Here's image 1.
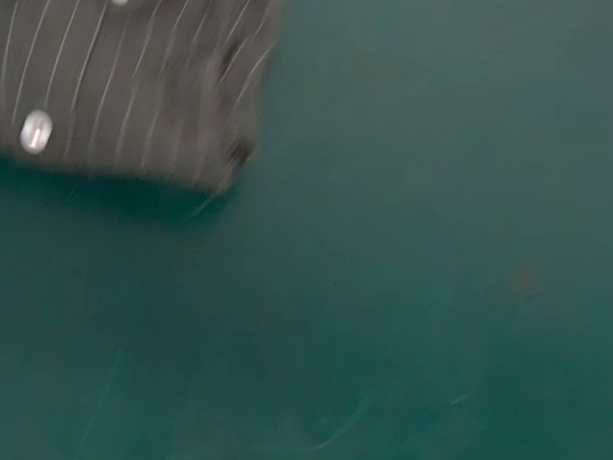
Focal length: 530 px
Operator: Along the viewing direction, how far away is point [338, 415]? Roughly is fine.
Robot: Roughly 22 cm
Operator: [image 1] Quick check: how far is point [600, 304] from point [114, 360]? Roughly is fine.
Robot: Roughly 22 cm
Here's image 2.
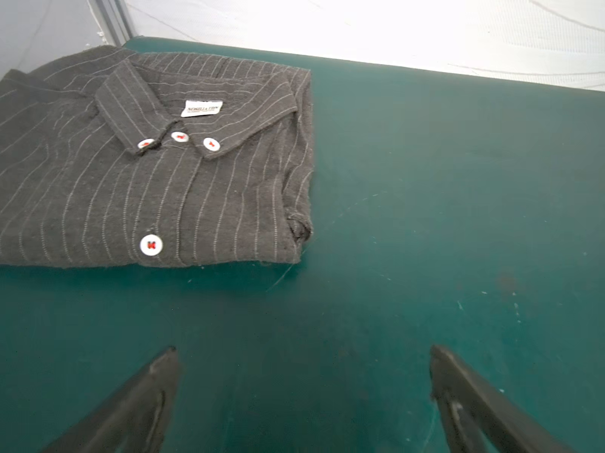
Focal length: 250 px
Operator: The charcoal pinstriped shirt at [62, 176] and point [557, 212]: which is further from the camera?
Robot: Point [557, 212]
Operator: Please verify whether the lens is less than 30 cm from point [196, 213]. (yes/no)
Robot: Yes
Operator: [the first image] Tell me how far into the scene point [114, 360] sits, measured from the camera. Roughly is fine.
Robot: Roughly 21 cm
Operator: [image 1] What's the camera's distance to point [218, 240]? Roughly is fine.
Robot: Roughly 24 cm
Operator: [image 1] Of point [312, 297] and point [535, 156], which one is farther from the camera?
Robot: Point [535, 156]
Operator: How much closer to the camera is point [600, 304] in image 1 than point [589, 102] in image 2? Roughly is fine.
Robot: 4 cm
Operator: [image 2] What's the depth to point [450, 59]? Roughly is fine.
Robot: Roughly 34 cm
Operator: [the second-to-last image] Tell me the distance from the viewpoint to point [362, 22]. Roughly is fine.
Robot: Roughly 31 cm
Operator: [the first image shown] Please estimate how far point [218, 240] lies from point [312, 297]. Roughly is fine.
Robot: Roughly 5 cm
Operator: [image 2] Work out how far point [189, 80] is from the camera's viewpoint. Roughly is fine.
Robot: Roughly 23 cm
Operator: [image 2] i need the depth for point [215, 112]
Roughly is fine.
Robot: Roughly 21 cm
